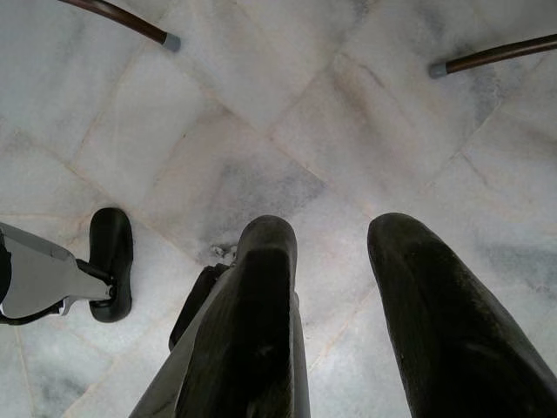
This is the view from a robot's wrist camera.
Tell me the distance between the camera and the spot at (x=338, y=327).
63.5 cm

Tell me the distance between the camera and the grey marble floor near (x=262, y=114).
61.9 cm

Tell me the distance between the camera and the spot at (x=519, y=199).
63.4 cm

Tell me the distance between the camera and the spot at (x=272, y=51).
61.4 cm

